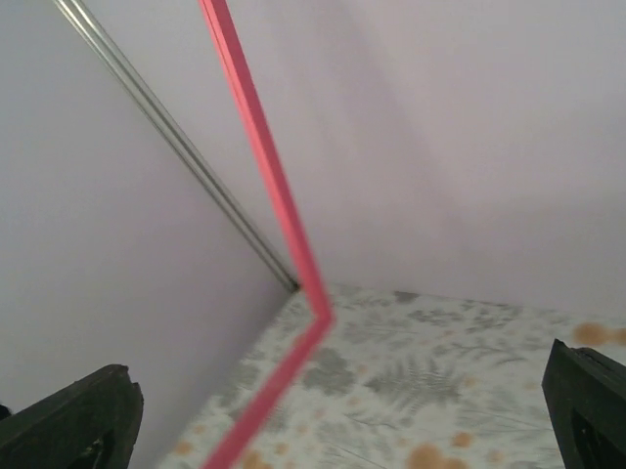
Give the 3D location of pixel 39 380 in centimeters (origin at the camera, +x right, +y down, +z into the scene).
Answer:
(-45.3, 24.2, 70.7)

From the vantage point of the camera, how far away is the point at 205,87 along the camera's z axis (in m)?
0.698

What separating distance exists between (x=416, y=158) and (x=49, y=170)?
23.65 inches

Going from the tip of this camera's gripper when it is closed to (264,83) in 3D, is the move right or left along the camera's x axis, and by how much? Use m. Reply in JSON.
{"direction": "left", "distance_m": 0.074}

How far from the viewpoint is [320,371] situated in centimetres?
73.1

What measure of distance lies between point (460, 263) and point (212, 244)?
0.519 m

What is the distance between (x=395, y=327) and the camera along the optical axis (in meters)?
0.715

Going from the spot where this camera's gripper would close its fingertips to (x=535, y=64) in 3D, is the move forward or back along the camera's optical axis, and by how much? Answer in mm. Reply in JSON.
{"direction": "forward", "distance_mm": 270}

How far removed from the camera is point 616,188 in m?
0.400

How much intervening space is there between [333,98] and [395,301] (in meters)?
0.394

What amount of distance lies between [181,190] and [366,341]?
0.472 meters

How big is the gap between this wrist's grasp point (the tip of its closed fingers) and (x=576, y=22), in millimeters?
368

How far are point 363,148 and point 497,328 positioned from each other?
327 mm

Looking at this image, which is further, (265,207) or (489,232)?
(265,207)

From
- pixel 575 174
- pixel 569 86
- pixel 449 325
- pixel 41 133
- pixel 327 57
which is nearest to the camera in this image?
pixel 569 86

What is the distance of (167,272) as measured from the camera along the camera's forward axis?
0.843 meters

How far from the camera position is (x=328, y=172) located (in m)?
0.657

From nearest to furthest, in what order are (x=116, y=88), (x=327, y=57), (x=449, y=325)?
(x=327, y=57) → (x=449, y=325) → (x=116, y=88)

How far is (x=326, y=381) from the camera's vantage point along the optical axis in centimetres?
70.7

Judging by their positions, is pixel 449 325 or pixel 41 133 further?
pixel 41 133

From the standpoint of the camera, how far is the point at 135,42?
0.726 m

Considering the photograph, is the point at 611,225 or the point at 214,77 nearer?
the point at 611,225

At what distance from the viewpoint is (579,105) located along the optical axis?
36.7 cm

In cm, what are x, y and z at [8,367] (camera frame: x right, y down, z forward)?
(-48.5, 21.3, 68.1)

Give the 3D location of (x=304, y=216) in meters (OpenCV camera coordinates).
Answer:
(-0.015, -0.034, 0.793)

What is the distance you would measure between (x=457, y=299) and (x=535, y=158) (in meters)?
0.319

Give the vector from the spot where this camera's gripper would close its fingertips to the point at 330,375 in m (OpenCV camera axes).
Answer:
(0.024, 0.206, 0.619)
